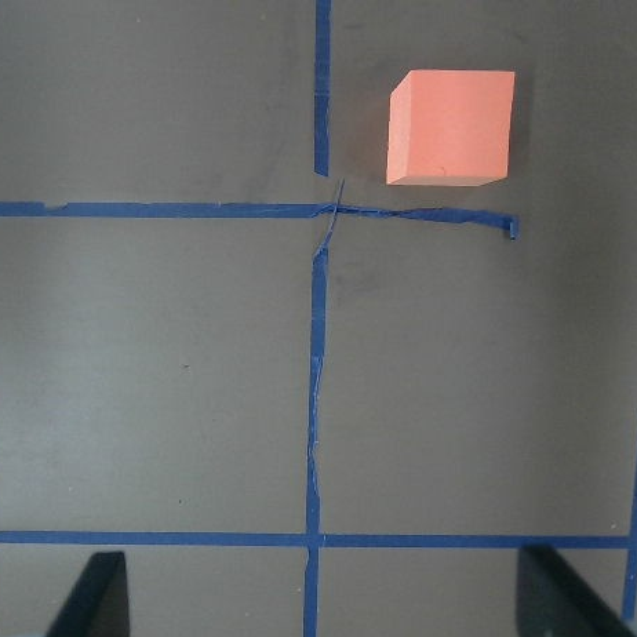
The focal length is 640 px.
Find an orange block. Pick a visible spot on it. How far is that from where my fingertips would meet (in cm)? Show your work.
Where the fingertips would meet: pixel (317, 563), depth: about 16.0 cm
Orange block: pixel (450, 116), depth: about 37.2 cm
Ahead = object depth - fingertip depth = 37.2 - 16.0 = 21.2 cm
Right of the fingertips: about 9.3 cm
Down from the fingertips: about -18.4 cm
Total distance = sqrt(ahead^2 + right^2 + down^2) = sqrt(21.2^2 + 9.3^2 + (-18.4)^2) = 29.6 cm
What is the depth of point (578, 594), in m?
0.121
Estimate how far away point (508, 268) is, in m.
0.445
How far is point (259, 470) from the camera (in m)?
0.467
